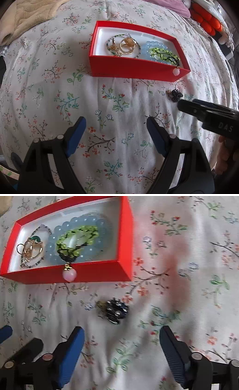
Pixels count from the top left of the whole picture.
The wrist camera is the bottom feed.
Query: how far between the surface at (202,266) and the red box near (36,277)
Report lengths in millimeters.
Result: ~192 mm
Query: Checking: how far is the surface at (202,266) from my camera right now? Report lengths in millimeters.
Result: Approximately 129 mm.
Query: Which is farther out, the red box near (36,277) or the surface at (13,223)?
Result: My answer is the surface at (13,223).
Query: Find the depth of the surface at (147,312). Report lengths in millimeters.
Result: 142 mm.
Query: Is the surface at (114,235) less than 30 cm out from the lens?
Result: yes
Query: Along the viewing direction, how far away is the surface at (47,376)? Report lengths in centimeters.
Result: 5.9 cm, roughly.
